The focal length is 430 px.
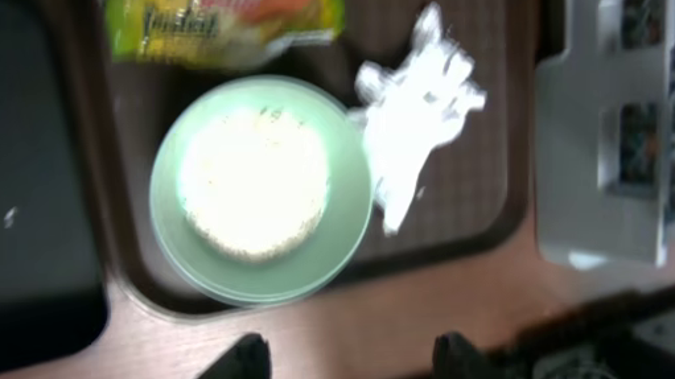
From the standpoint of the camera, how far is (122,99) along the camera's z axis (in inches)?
9.55

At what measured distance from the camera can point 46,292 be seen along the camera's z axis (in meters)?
0.24

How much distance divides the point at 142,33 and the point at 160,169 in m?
0.07

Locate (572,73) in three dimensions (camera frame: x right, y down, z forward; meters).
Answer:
(0.169, -0.084, 0.306)

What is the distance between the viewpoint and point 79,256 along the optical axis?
0.805 ft

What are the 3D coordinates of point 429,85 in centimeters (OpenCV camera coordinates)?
(6.1, -6.9, 28.5)

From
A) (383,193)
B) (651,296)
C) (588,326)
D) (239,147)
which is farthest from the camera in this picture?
(651,296)

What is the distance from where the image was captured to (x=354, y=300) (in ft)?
1.02

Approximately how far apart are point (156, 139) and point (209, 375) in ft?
0.68

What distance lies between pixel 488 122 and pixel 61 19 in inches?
11.04

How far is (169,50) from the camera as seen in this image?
9.49 inches

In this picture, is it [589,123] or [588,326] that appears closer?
[589,123]

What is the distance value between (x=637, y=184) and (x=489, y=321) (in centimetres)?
15.8

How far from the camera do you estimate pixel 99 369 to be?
0.26 m

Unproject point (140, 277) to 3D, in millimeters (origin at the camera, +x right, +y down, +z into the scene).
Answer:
(-118, 53, 257)

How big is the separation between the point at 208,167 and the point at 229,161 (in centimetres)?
1.3

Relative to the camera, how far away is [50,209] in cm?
23.8

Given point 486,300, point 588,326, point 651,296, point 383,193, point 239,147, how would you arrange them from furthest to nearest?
point 651,296
point 588,326
point 486,300
point 383,193
point 239,147

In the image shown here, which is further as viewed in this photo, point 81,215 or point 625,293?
point 625,293

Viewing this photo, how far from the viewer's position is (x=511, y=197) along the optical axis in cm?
34.6

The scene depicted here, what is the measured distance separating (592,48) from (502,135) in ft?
0.27

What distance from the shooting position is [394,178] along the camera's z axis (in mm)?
293

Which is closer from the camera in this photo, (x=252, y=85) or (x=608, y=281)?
(x=252, y=85)
